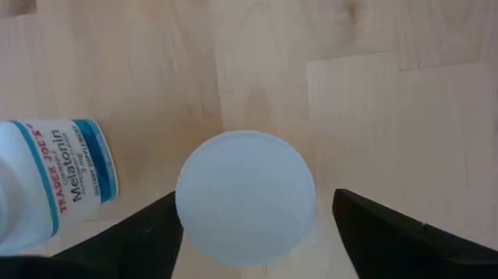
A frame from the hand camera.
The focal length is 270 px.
For lining up with the white melatonin bottle located at (33, 180), which lateral direction is correct for the gripper? left
Along the horizontal axis of the image, is the white melatonin bottle located at (33, 180) left or right of the white-capped bottle located at (246, 198)? left
